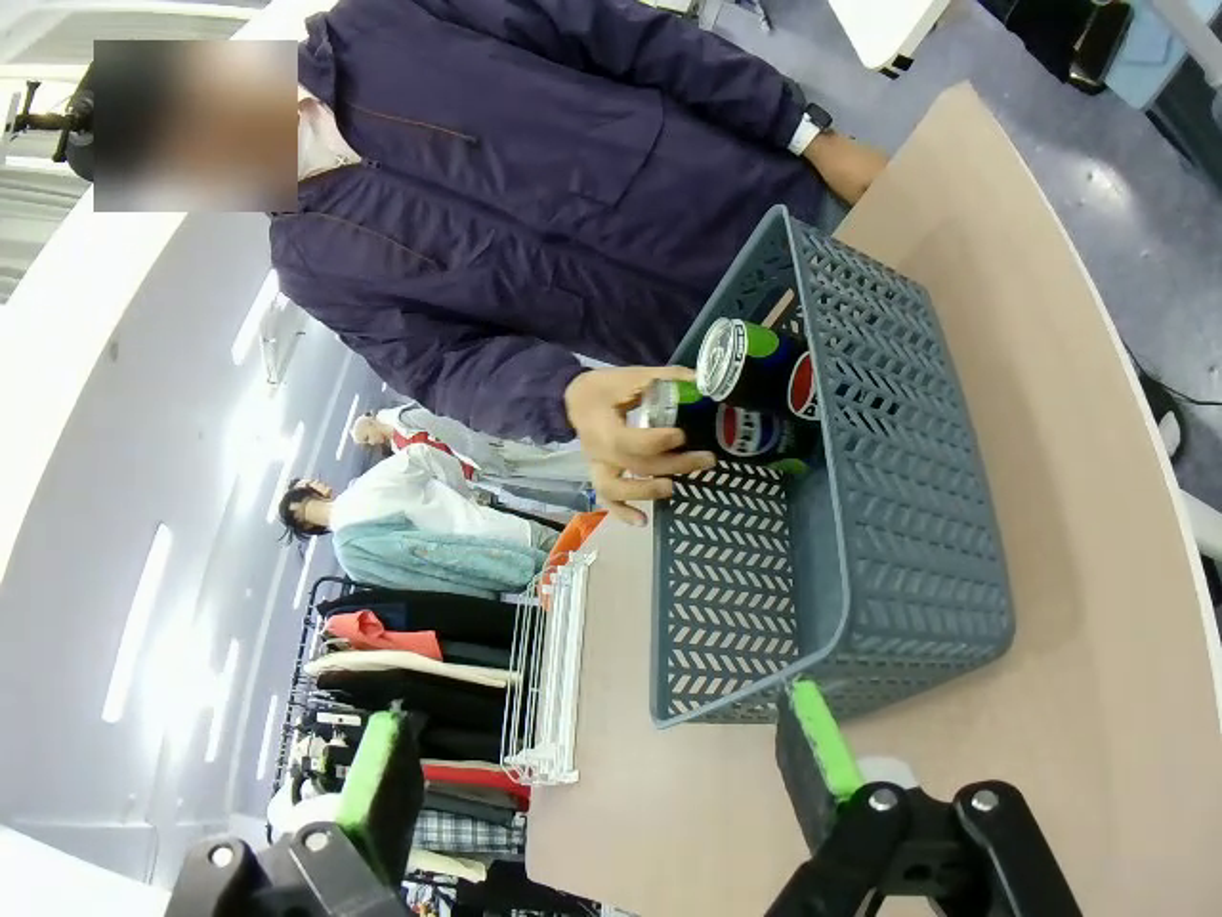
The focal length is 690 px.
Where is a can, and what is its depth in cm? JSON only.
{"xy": [739, 434], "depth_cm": 51.5}
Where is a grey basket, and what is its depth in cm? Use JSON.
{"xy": [854, 574], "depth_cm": 29.8}
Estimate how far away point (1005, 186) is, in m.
0.380
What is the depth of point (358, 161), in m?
0.612
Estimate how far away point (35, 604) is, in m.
2.076
